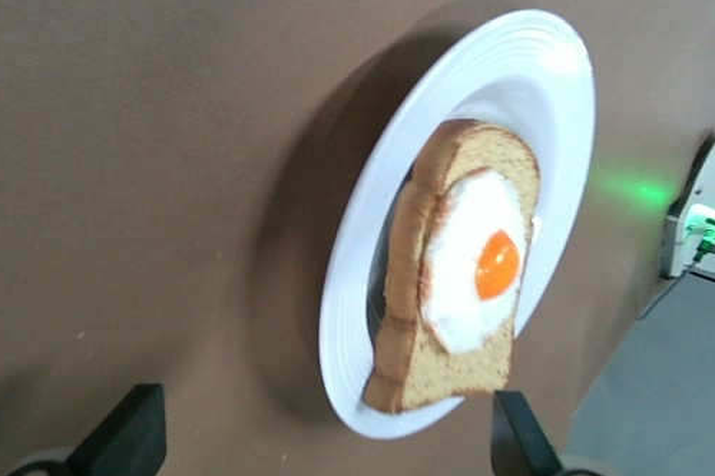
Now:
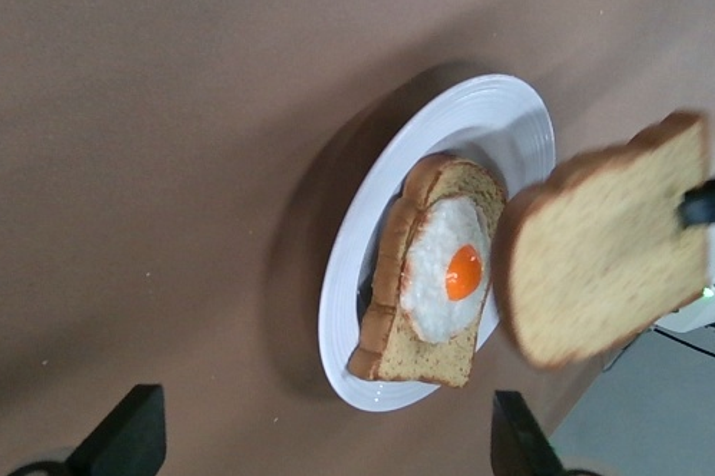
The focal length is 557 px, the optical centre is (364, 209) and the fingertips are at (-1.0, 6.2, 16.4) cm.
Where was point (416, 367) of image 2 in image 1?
[446, 384]
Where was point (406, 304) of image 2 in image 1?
[428, 316]
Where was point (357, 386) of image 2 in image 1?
[375, 418]
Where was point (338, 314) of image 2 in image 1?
[343, 341]
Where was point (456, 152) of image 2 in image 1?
[475, 115]
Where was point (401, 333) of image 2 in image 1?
[426, 349]
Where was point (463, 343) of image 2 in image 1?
[499, 341]
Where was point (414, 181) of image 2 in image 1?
[426, 158]
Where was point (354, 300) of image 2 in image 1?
[363, 314]
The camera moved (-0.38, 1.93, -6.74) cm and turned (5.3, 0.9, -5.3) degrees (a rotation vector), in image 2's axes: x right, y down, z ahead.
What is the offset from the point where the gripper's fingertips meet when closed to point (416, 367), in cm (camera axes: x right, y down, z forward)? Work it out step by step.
Same point in image 1: (446, 384)
Lens distortion: small
Without the rotation = (446, 384) rotated by (-5.3, -0.9, 5.3) degrees = (420, 449)
Parallax in y = 449 − 367 = 82 px
Pixels from centre = 449 − 209 = 240 px
Depth = (focal length × move down − pixels from centre × move ahead) / parallax = (557 × 1.93 − 240 × (-6.74)) / 82 = (1075.01 − (-1617.6)) / 82 = 2692.61 / 82 = 32.8 cm
Right of the camera = (x − centre x) × depth / focal length = (416 − 364) × 32.8 / 557 = 3.1 cm
Down from the camera = (y − centre y) × depth / focal length = (367 − 209) × 32.8 / 557 = 9.3 cm
From the fingertips = (right, down, depth) − fingertips = (3.1, 9.3, 32.8) − (-1.0, 6.2, 16.4) = (4.1, 3.1, 16.4) cm
Between the fingers? no
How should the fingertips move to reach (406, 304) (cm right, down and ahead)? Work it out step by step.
Same point in image 1: (428, 316)
Lens distortion: small
Without the rotation = (428, 316) rotated by (-5.3, -0.9, 5.3) degrees = (408, 375)
Parallax in y = 375 − 304 = 71 px
Pixels from centre = 375 − 209 = 166 px
Depth = (focal length × move down − pixels from centre × move ahead) / parallax = (557 × 1.93 − 166 × (-6.74)) / 71 = (1075.01 − (-1118.84)) / 71 = 2193.85 / 71 = 30.9 cm
Right of the camera = (x − centre x) × depth / focal length = (406 − 364) × 30.9 / 557 = 2.3 cm
Down from the camera = (y − centre y) × depth / focal length = (304 − 209) × 30.9 / 557 = 5.3 cm
From the fingertips = (right, down, depth) − fingertips = (2.3, 5.3, 30.9) − (-1.0, 6.2, 16.4) = (3.3, -0.9, 14.5) cm
Between the fingers? no
